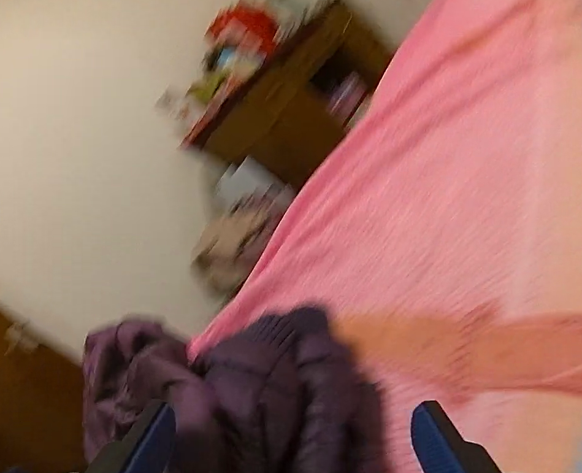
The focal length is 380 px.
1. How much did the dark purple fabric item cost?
The photo can't show what the dark purple fabric cost.
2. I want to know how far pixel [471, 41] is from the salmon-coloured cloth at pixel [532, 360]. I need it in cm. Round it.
Best guess: 46 cm.
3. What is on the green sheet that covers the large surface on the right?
The sheet is pink, not green.
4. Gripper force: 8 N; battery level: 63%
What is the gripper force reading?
The gripper force reading is 8 N.
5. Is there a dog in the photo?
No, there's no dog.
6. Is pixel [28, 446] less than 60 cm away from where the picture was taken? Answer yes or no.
no
